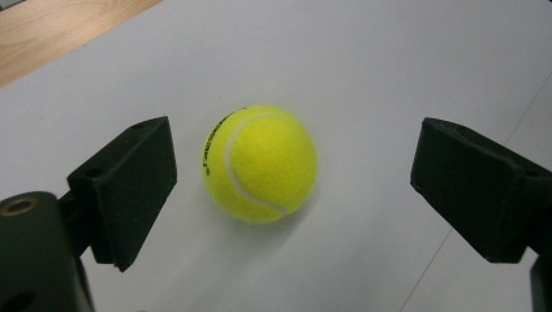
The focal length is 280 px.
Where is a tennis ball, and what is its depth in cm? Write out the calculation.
Pixel: (261, 163)
Opposite edges: (259, 105), (259, 221)
Size in pixels = 221 - 105 = 116 px
Real size ≈ 6.1 cm
Distance = focal length * real size / size in pixels = 280 * 6.1 / 116 = 14.7 cm
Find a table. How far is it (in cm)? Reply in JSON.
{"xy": [391, 78], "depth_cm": 24.5}
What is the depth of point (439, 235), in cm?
19.5
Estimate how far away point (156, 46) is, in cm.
23.2
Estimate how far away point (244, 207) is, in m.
0.142
